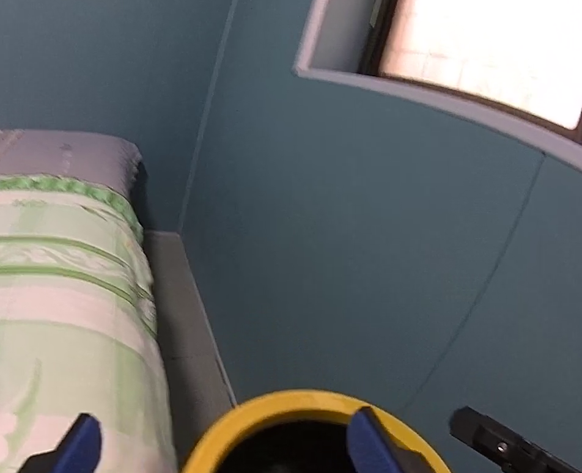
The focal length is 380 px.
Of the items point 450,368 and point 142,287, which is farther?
point 142,287

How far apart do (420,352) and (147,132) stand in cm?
147.5

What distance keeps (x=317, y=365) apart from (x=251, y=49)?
3.460 ft

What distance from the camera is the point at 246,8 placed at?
51.14 inches

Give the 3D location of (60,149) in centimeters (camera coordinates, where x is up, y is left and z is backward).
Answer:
(33.6, 75.2, -108.6)

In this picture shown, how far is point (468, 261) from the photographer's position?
42.3 cm

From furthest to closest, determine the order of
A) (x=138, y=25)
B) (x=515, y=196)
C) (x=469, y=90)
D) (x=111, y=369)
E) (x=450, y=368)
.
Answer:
1. (x=138, y=25)
2. (x=469, y=90)
3. (x=450, y=368)
4. (x=515, y=196)
5. (x=111, y=369)

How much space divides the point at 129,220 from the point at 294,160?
39.3cm

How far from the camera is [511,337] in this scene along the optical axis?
351 millimetres

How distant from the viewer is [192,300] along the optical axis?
134.9cm

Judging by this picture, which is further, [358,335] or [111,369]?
[358,335]

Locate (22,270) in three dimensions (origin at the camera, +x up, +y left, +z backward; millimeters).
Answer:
(-28, 334, -386)

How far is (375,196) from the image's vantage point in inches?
23.46

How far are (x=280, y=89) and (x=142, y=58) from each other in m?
0.816

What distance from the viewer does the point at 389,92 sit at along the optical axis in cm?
58.0

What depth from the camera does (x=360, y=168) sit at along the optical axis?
63.7cm

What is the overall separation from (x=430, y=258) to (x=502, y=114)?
21.5 centimetres

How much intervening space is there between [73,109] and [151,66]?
1.239ft

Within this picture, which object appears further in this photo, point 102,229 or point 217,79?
point 217,79

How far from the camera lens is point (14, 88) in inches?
47.10

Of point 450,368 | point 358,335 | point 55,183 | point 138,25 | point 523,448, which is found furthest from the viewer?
point 138,25

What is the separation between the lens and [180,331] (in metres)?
1.165

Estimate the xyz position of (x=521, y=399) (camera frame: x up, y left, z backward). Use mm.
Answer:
(-151, -255, -319)
